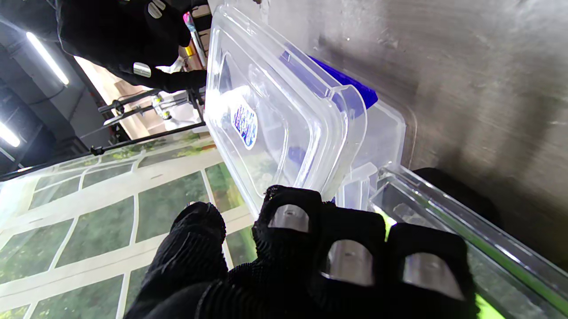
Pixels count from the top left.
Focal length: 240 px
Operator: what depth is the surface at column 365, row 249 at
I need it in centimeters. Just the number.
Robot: 8.6
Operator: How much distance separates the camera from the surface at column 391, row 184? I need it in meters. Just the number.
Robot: 0.158
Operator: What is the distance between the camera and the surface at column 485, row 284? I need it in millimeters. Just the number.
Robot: 109
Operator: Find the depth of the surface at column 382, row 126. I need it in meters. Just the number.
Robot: 0.179
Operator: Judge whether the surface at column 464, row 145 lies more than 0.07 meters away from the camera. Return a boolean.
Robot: true
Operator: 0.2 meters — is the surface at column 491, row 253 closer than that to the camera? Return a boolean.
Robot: true
